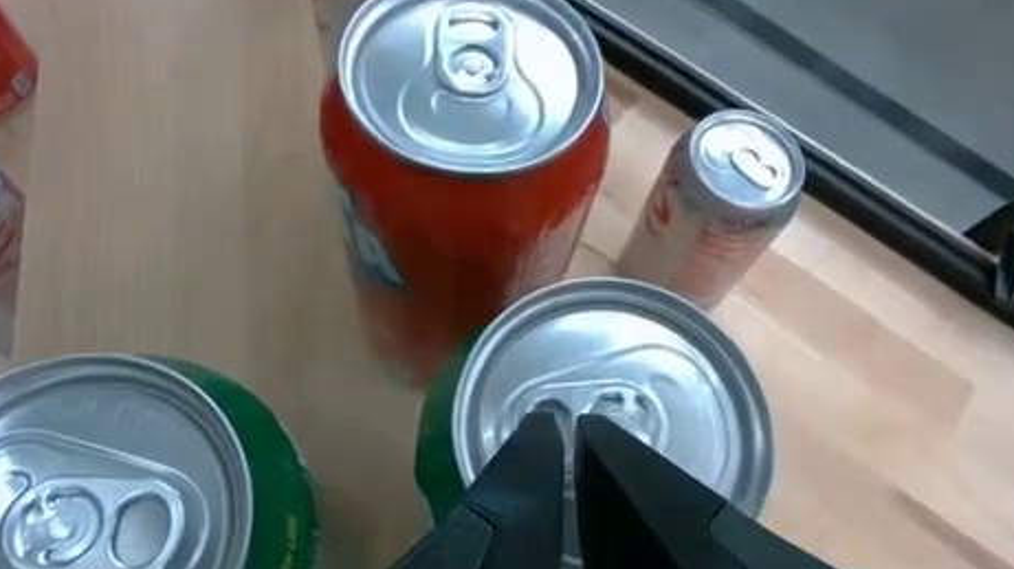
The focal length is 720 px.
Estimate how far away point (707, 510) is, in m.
0.074
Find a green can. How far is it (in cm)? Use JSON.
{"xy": [603, 348], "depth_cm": 12.7}
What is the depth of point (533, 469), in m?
0.084
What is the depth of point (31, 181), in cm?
25.9
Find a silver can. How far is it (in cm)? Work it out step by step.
Position in the image: (722, 203)
Edges: (658, 177), (776, 236)
Size in pixels = √((776 - 658)² + (236 - 177)²) = 132 px
Actual size ≈ 6.2 cm
Distance from the camera = focal length · actual size / size in pixels = 720 · 6.2 / 132 = 33.8 cm
